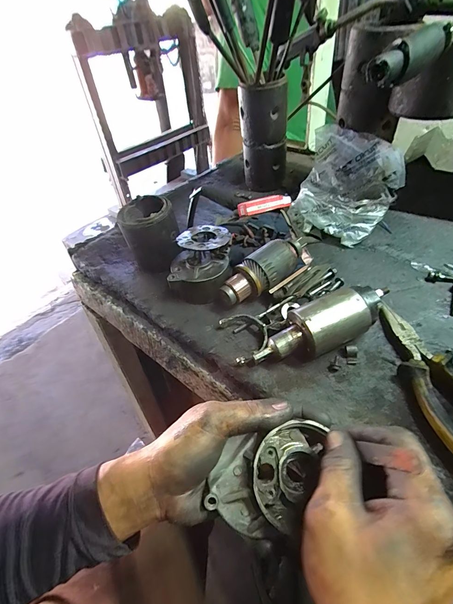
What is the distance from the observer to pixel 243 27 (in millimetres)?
478

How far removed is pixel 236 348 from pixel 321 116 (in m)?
0.551

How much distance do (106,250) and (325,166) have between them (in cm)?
38.7

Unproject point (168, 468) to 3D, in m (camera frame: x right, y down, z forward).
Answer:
(-0.041, 0.118, 0.215)

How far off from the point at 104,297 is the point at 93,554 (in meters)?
0.323

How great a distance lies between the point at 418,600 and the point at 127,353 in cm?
53.5

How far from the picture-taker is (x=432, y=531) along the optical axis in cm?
14.8

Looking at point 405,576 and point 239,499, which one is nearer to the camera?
point 405,576

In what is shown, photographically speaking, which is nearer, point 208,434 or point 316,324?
point 208,434

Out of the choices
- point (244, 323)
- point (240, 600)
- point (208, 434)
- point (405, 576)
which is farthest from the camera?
point (240, 600)

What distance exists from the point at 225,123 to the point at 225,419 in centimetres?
91.5

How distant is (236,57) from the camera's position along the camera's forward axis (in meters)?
0.509

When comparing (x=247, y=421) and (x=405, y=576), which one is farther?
(x=247, y=421)

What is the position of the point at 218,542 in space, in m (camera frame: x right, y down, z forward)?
(-0.022, 0.663, 0.834)

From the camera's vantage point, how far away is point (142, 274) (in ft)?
1.543

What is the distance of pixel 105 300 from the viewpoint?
1.538ft

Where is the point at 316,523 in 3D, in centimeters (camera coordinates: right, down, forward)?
(5.0, 12.4, 17.0)

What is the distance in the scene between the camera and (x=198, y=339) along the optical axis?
0.367 metres

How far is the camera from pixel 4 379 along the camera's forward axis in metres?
1.384

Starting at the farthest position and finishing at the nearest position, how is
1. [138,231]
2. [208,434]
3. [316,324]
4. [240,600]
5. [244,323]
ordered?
[240,600] → [138,231] → [244,323] → [316,324] → [208,434]

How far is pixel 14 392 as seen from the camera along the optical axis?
131.7 cm

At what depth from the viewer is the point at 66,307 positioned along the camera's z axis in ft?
6.994

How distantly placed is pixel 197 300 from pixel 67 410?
3.816 ft
